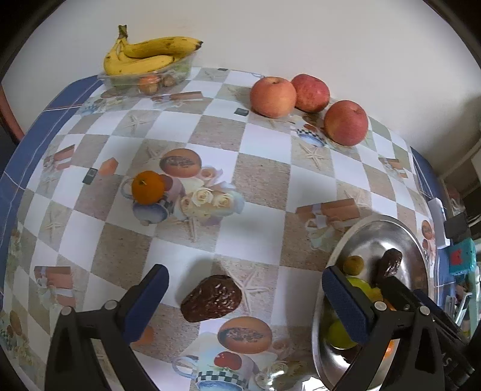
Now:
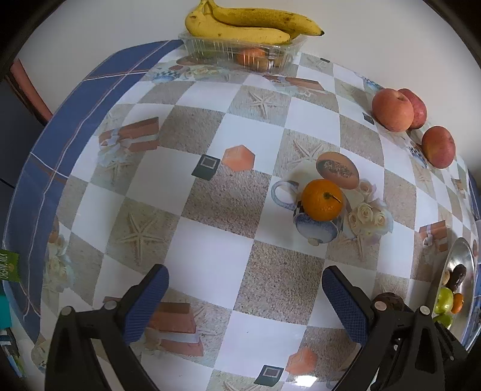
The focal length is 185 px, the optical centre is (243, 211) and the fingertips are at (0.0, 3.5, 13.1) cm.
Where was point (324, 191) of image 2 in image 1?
[140, 179]
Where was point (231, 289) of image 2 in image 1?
[89, 257]
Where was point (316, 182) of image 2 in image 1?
[139, 174]
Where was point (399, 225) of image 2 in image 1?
[256, 206]
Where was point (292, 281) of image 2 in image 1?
[125, 253]
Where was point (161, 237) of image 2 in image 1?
[63, 223]
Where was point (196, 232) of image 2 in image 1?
[78, 218]
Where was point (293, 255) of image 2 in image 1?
[127, 233]
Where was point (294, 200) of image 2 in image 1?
[132, 191]
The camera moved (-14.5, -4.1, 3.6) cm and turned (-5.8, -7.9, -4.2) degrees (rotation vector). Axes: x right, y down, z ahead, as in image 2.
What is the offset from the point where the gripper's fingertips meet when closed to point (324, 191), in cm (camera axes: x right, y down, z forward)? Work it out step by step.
In image 1: (140, 179)
Lens distortion: too large to triangulate
Estimated depth ≈ 13.9 cm
Right of the camera ≈ 6.5 cm
Down from the camera ≈ -1.6 cm
Offset = (right, down, depth) − fingertips = (6.5, -1.6, 13.9) − (0.0, 3.5, 13.1) = (6.5, -5.1, 0.8) cm
Between the fingers? no
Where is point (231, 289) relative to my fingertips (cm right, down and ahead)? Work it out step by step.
In image 1: (89, 257)
Lens distortion: too large to triangulate
Estimated depth ≈ 14.3 cm
Right of the camera ≈ -1.0 cm
Down from the camera ≈ 6.4 cm
Offset = (right, down, depth) − fingertips = (-1.0, 6.4, 14.3) − (0.0, 3.5, 13.1) = (-1.0, 2.9, 1.2) cm
Between the fingers? no
